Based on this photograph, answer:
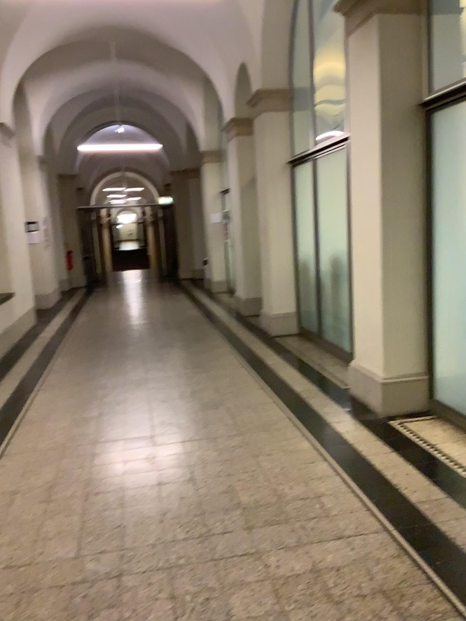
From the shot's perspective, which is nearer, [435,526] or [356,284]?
[435,526]

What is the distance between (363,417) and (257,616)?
7.15ft

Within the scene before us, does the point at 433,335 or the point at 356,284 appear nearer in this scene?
the point at 433,335

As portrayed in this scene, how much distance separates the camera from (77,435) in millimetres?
4037

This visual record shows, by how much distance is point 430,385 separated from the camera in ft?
13.9

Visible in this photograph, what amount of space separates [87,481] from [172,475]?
0.50 metres

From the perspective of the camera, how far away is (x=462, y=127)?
378 centimetres

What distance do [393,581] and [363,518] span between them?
49 cm

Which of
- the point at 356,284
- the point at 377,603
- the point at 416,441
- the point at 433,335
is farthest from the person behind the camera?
the point at 356,284

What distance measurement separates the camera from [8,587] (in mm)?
2365

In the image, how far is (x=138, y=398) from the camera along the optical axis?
4.81 metres

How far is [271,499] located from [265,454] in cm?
58

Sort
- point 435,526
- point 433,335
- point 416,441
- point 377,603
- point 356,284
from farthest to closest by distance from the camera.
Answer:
1. point 356,284
2. point 433,335
3. point 416,441
4. point 435,526
5. point 377,603

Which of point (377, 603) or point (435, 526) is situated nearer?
point (377, 603)

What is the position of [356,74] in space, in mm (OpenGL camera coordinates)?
(923, 1765, -4205)

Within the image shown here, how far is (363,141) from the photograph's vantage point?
4.25 m

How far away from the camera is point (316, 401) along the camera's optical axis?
176 inches

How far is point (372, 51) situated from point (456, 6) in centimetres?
60

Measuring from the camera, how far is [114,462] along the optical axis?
354 cm

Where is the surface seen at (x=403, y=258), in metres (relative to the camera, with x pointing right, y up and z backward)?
(1.22, 0.37, -4.00)

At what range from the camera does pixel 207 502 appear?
2.97 m

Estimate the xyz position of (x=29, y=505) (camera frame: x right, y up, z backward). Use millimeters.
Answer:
(-1096, -1048, -3068)

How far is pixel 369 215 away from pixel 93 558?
2984mm
